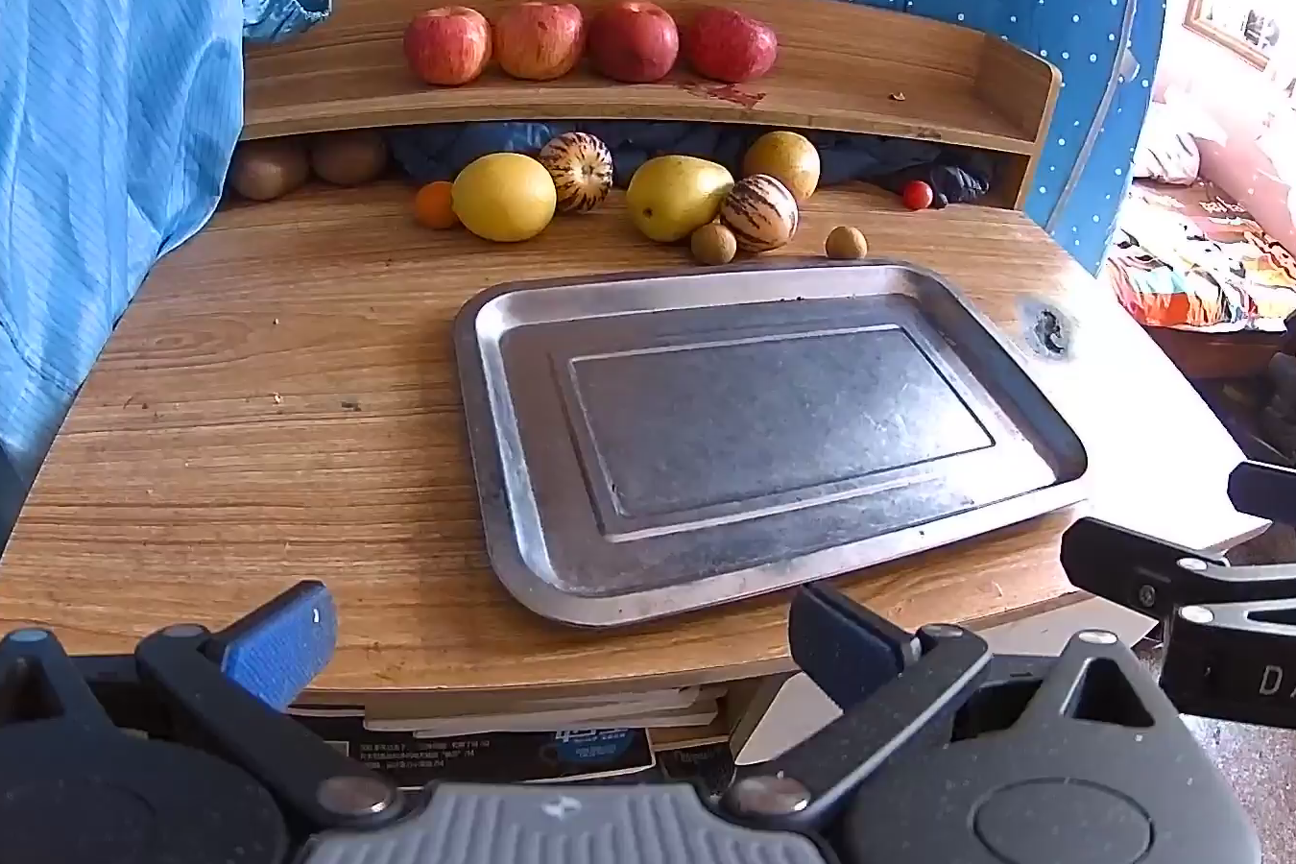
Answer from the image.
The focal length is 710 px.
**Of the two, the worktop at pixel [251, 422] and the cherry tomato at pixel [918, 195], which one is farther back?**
The cherry tomato

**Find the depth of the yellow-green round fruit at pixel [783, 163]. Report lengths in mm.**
448 millimetres

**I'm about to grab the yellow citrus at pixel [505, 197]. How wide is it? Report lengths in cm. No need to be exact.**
6 centimetres

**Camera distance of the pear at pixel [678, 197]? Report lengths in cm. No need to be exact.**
40 centimetres

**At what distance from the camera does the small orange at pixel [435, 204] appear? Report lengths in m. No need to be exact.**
0.43 metres

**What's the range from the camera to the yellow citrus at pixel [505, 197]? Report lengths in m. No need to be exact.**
0.40 metres

